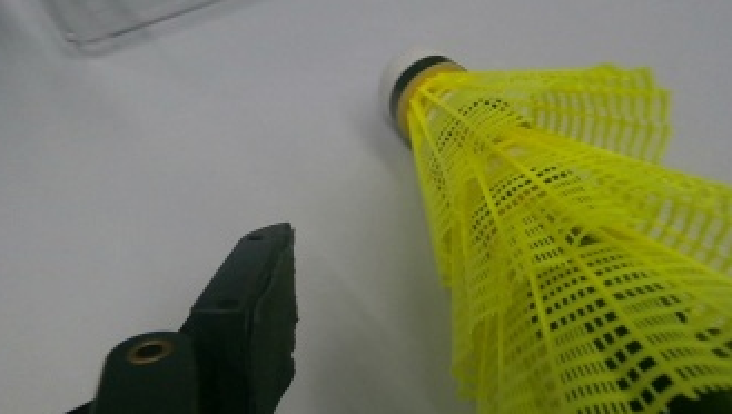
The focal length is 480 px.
depth of the netted skirt at [588, 261]: 7.4 cm
camera range gap the spot at [121, 243] over the spot at [566, 352]: 6.6 cm
extra depth of the spot at [546, 14] over the spot at [381, 114]: 4.4 cm
range to the spot at [130, 297]: 12.2 cm
the spot at [337, 392] depth: 11.0 cm
